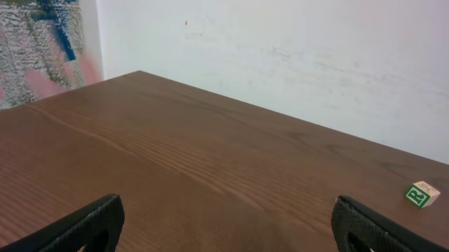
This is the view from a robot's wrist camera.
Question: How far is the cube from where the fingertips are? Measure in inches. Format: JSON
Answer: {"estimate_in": 17.0}

